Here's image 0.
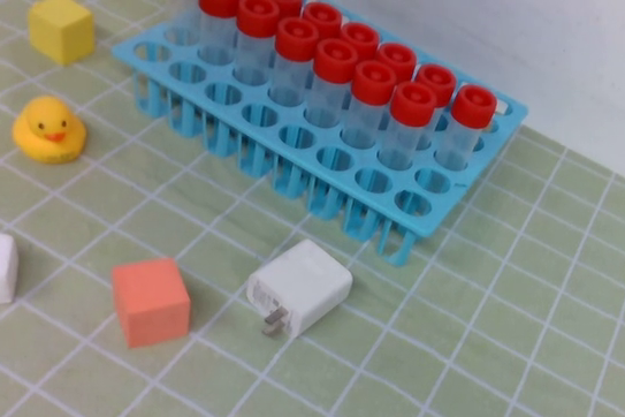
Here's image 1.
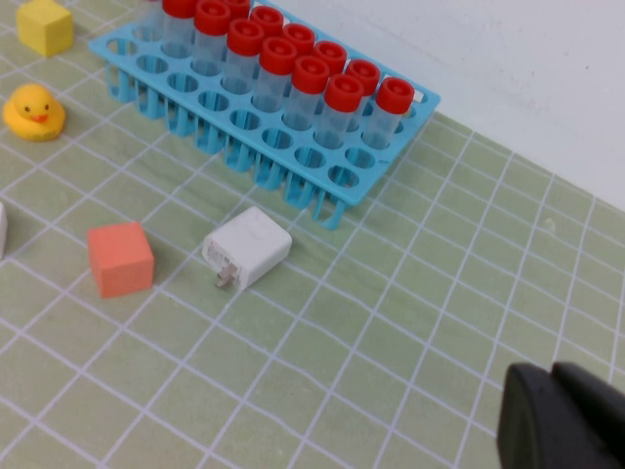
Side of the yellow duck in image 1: left.
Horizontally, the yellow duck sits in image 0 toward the left.
